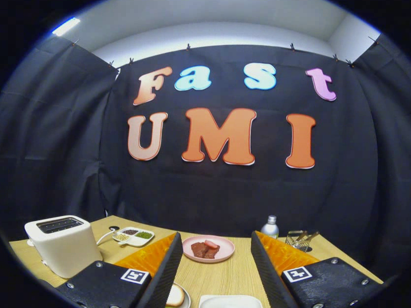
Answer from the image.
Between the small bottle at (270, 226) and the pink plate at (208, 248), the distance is 0.24 m.
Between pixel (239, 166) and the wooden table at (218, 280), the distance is 0.59 m.
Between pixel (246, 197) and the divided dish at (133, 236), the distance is 0.56 m.
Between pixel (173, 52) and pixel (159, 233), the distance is 1.44 m.
